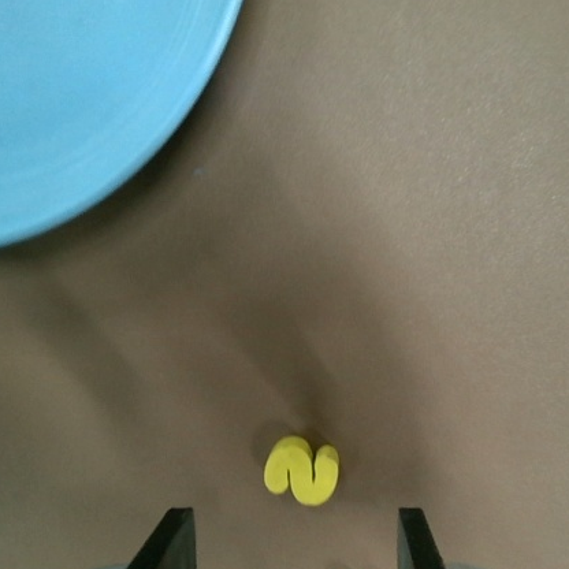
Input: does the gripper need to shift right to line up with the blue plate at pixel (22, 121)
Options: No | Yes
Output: No
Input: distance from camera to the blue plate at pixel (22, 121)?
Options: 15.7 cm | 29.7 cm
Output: 15.7 cm
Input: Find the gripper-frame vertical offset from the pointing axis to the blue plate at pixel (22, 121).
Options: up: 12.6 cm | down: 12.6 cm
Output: up: 12.6 cm
